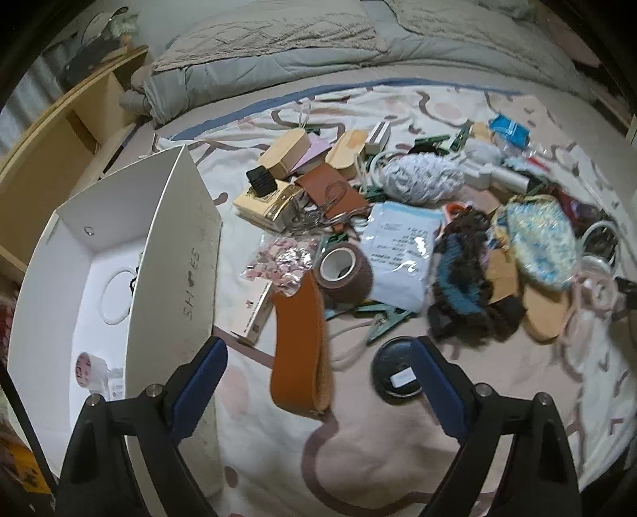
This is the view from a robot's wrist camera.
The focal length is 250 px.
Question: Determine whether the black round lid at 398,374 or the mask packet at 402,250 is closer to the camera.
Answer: Looks like the black round lid.

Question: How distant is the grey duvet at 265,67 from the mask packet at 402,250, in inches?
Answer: That's roughly 25.1 in.

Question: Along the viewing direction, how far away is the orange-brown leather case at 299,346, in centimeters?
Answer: Looks like 17.1 cm.

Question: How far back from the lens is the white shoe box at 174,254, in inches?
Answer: I'd say 6.3 in.

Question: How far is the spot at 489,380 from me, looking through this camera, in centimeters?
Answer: About 14.6 cm.

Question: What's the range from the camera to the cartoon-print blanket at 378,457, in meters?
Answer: The depth is 0.140 m.

